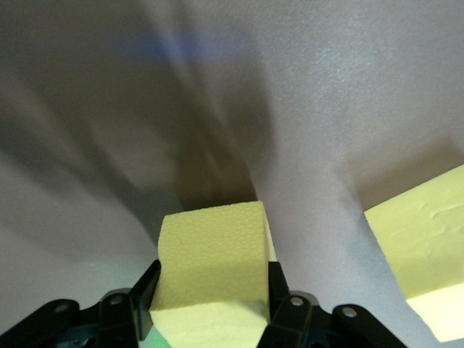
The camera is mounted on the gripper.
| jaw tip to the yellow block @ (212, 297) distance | 47mm |
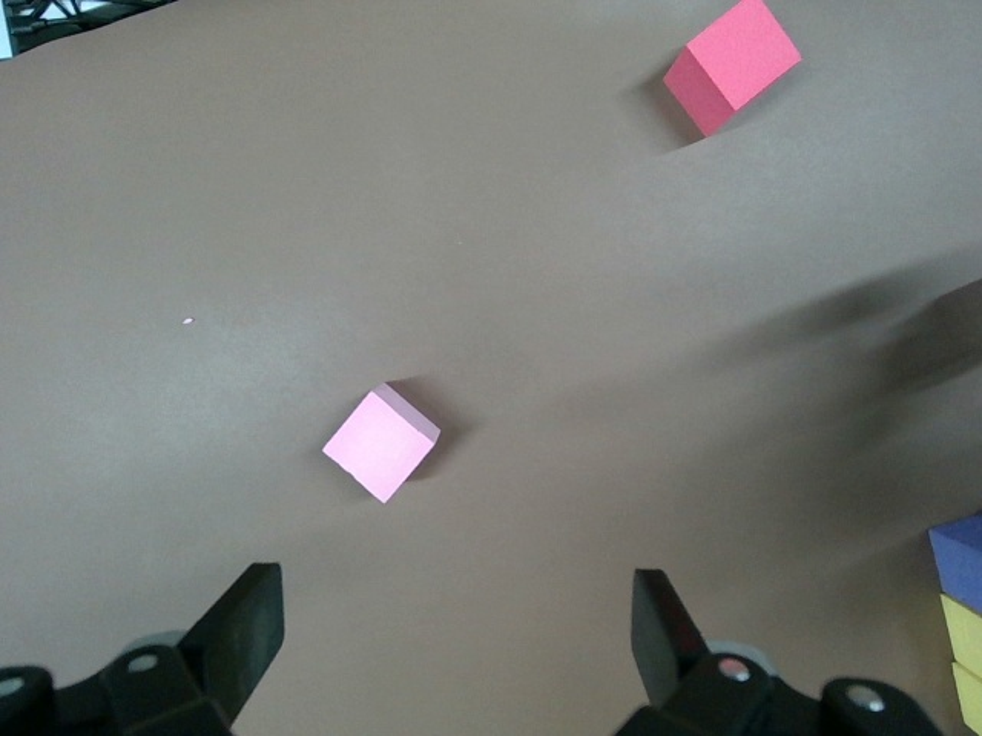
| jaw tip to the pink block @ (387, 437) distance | 287mm |
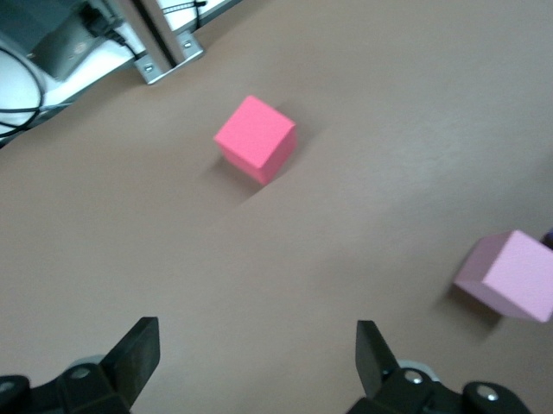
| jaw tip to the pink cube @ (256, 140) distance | 222mm |
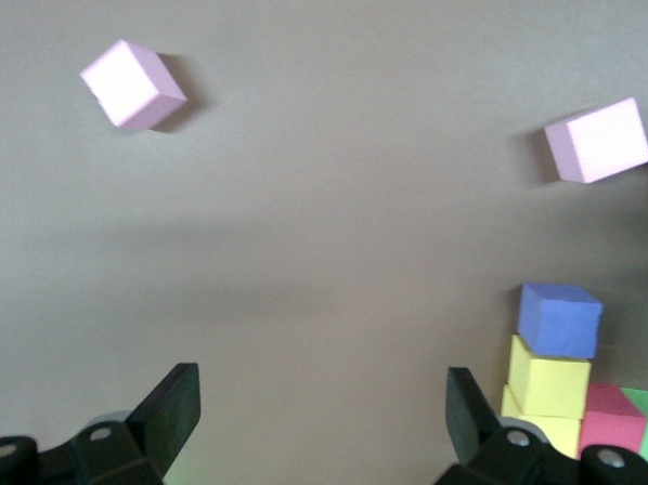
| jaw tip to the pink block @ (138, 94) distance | 378mm |
